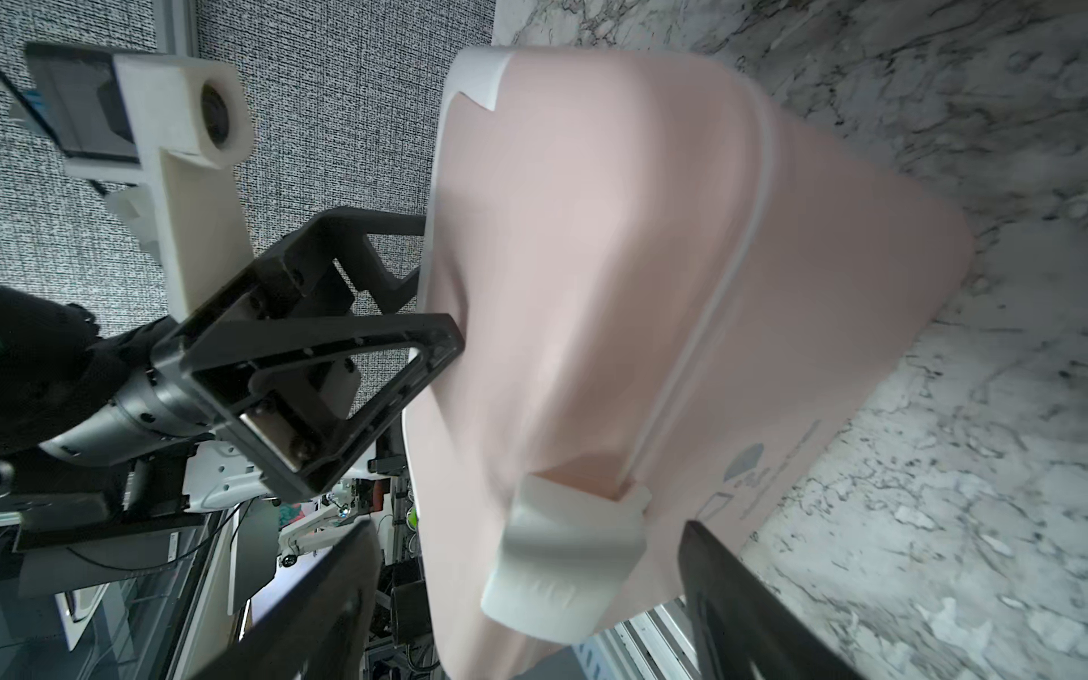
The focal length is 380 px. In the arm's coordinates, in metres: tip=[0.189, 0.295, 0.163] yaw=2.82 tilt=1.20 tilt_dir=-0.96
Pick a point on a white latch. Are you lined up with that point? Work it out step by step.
White latch: at (565, 559)
Spot straight below the gripper: (538, 545)
Offset right in the picture ≈ 0.007 m
Offset up in the picture ≈ -0.001 m
Picture right, in the arm's axes = (cos(yaw), sin(yaw)) = (cos(2.82), sin(2.82)) = (-0.949, 0.316)
Picture up, in the arm's axes = (-sin(yaw), cos(yaw)) = (-0.316, -0.949)
Move = offset right * picture right + offset up * picture up = 0.007 * (-0.949, 0.316) + (-0.001) * (-0.316, -0.949) = (-0.006, 0.003) m
Target = tip + move = (0.189, 0.295) + (-0.006, 0.003) = (0.183, 0.298) m
Distance to move = sqrt((-0.006)^2 + 0.003^2) = 0.007 m
Lined up (within 0.02 m)? 0.007 < 0.02, so yes
